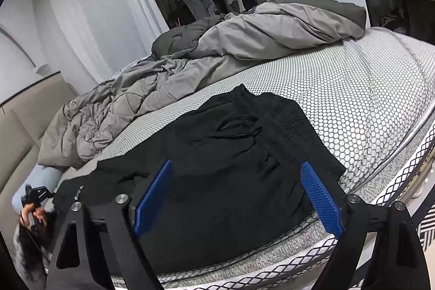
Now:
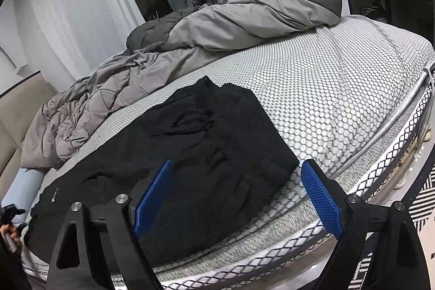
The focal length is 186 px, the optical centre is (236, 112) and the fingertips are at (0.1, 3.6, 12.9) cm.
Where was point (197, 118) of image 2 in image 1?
[241, 124]
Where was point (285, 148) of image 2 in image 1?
[330, 156]
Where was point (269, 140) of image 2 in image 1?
[315, 147]
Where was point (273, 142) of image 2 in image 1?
[318, 150]
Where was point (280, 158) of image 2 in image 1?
[328, 163]
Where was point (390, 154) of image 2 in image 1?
[413, 161]
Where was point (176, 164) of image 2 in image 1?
[226, 168]
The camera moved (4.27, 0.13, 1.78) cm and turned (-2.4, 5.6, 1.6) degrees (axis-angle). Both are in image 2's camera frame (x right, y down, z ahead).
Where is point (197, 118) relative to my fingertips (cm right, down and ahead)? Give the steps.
In image 1: (241, 124)
Lens distortion: small
With the camera's turn undone = (241, 124) rotated by (2.4, -5.6, -1.6) degrees = (223, 116)
Parallax in x = 223 - 197 = 26 px
Pixels from centre = 223 - 236 = -13 px
Depth = (focal length × move right - pixels from centre × move ahead) / parallax = (186 × 4.27 - (-13) × 1.78) / 26 = (794.22 - (-23.14)) / 26 = 817.36 / 26 = 31.4 cm
Right of the camera = (x - centre x) × depth / focal length = (197 - 236) × 31.4 / 186 = -6.6 cm
Down from the camera = (y - centre y) × depth / focal length = (118 - 112) × 31.4 / 186 = 1.0 cm
Offset = (right, down, depth) - fingertips = (-6.6, 1.0, 31.4) - (0.1, 3.6, 12.9) = (-6.7, -2.6, 18.5) cm
Between the fingers? no
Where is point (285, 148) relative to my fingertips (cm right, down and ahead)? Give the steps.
In image 1: (330, 156)
Lens distortion: too large to triangulate
Depth ≈ 19.5 cm
Right of the camera ≈ 5.3 cm
Down from the camera ≈ 3.9 cm
Offset = (right, down, depth) - fingertips = (5.3, 3.9, 19.5) - (0.1, 3.6, 12.9) = (5.2, 0.3, 6.6) cm
Between the fingers? no
